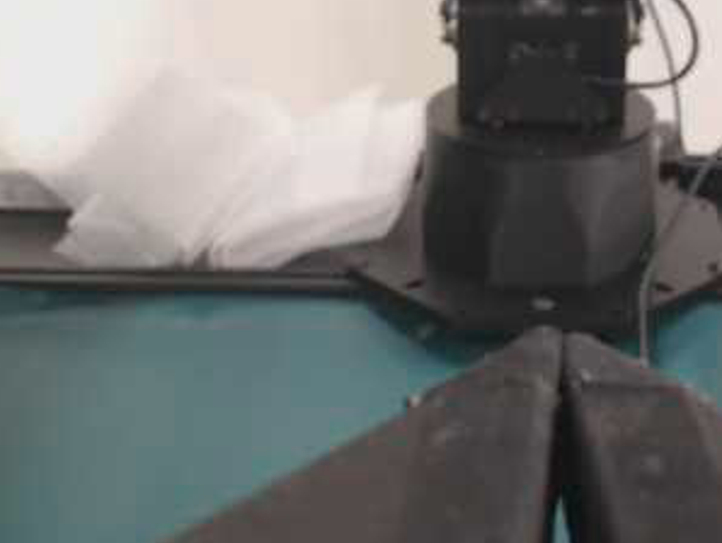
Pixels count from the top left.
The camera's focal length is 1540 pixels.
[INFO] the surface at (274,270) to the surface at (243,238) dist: 4.3 cm
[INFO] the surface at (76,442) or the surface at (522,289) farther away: the surface at (522,289)
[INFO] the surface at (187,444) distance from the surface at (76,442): 5.3 cm
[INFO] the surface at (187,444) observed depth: 73.3 cm
